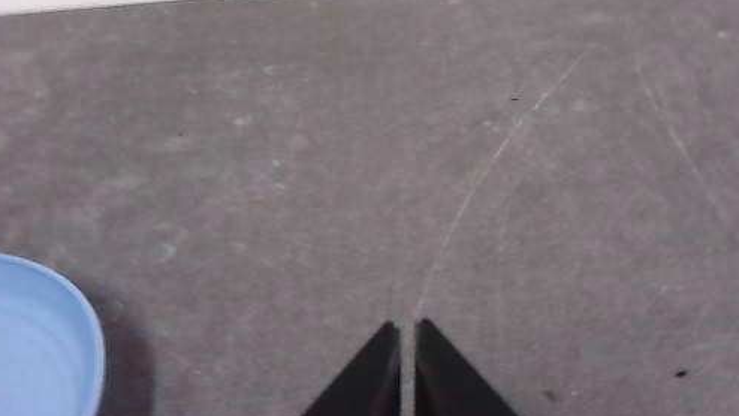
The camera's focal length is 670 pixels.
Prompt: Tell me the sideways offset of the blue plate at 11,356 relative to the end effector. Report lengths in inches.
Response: left: 6.3 in

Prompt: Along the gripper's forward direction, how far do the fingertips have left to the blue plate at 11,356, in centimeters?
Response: 12.7 cm

